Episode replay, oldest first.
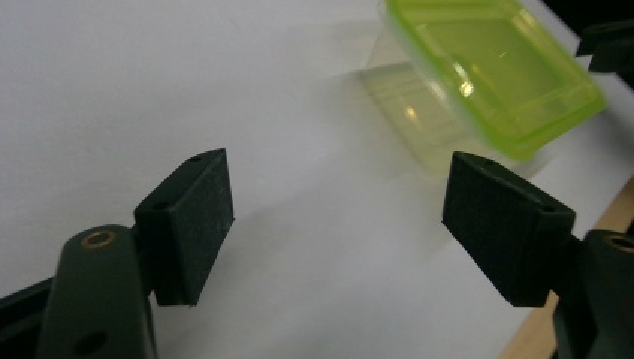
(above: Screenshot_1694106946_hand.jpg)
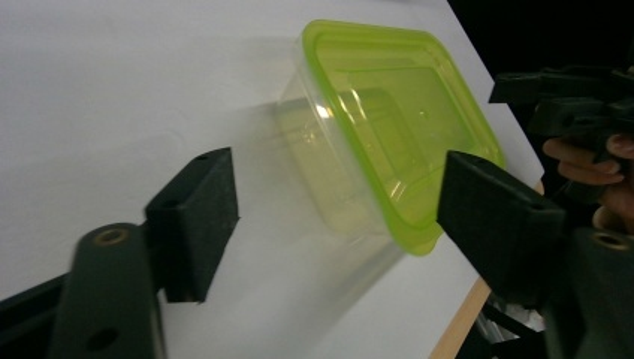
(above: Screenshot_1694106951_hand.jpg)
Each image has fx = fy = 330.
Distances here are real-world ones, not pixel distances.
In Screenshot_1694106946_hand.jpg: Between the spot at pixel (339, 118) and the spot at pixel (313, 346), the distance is 0.114 m.
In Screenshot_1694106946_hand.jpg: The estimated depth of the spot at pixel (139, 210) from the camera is 0.068 m.
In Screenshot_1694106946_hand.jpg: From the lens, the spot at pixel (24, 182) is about 0.105 m away.
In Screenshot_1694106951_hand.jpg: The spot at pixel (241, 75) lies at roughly 0.175 m from the camera.
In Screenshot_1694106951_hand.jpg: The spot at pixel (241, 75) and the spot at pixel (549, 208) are 0.152 m apart.
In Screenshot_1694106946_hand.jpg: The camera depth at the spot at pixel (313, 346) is 0.116 m.
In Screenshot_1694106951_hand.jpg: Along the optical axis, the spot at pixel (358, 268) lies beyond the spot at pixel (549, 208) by 0.103 m.
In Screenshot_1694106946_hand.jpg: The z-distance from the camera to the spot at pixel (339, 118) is 0.180 m.
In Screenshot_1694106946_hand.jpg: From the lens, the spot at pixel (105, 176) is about 0.116 m away.
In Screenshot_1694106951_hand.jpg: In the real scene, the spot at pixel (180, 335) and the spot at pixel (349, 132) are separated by 0.097 m, point to point.
